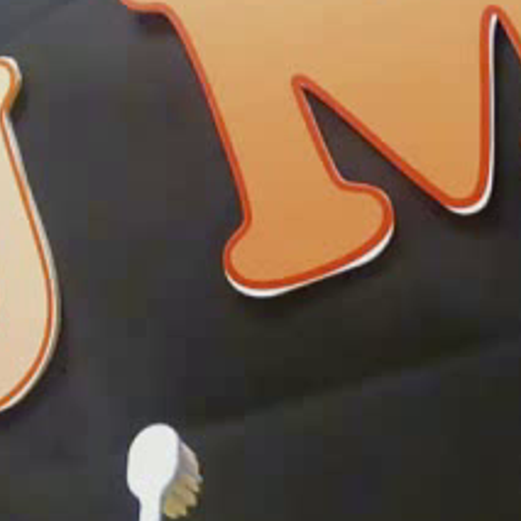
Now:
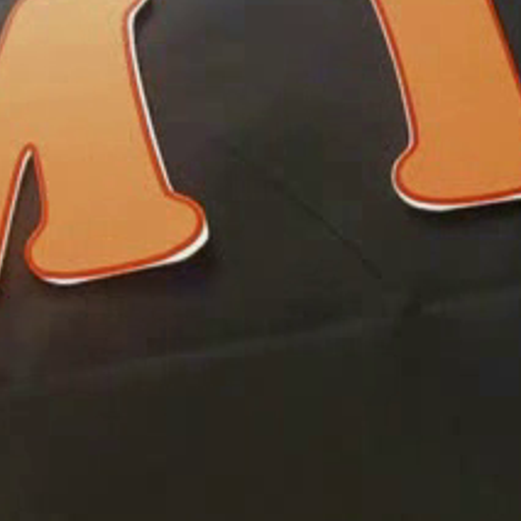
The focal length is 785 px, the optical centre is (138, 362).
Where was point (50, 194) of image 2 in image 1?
out of view
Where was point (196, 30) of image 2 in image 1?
out of view
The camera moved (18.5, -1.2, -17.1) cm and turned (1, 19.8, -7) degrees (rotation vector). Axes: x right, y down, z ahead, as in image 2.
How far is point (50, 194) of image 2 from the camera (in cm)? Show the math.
Same point in image 1: out of view, so can't triangulate
Depth by eye ≈ 62.8 cm
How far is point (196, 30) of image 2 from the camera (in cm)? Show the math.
Same point in image 1: out of view, so can't triangulate
Depth by eye ≈ 59.4 cm
